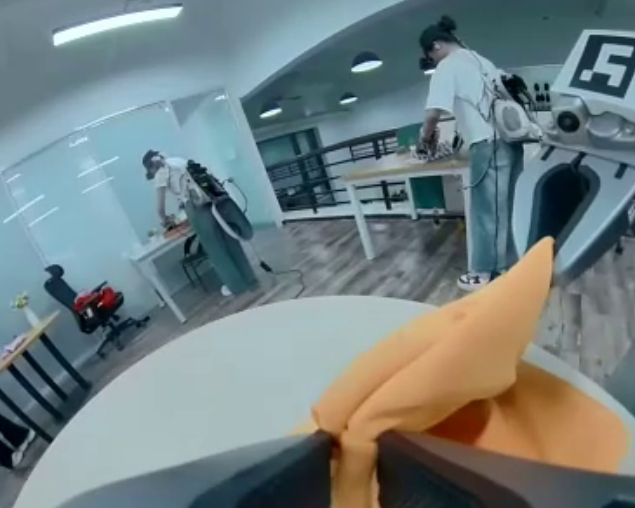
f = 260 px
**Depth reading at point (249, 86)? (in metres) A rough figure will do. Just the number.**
3.7

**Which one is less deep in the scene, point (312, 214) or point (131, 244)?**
point (131, 244)

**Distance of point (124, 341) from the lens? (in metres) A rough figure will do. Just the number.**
2.5

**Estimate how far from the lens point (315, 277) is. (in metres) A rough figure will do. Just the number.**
2.3

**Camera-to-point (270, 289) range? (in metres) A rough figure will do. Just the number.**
2.4

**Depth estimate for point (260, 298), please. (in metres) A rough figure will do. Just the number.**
2.3

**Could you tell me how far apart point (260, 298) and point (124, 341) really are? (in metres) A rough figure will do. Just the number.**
1.7

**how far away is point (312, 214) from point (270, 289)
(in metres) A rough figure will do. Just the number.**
2.0

